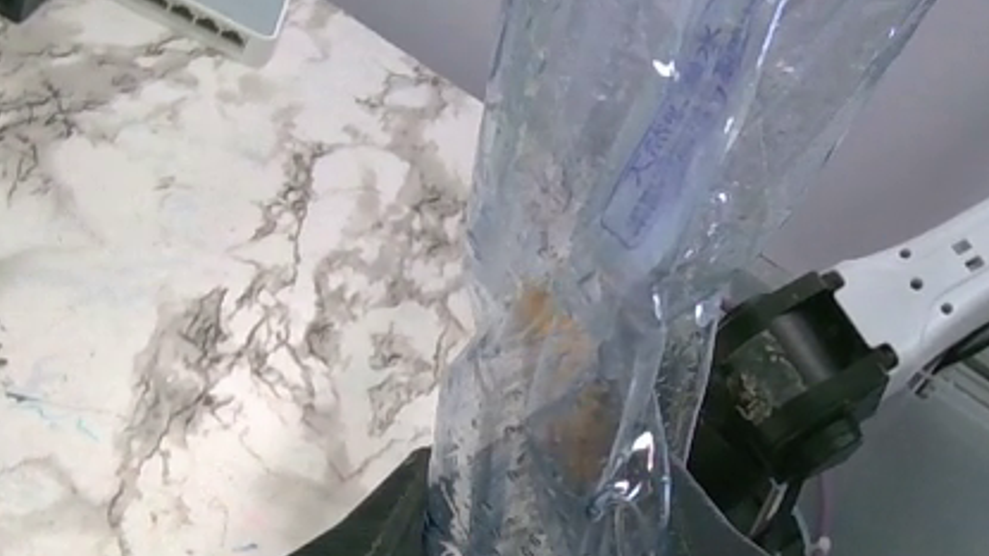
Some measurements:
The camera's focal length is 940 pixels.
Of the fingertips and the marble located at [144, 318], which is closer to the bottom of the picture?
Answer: The fingertips.
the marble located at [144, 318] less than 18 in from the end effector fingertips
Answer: Yes.
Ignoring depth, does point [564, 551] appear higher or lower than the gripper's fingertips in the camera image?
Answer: Lower.
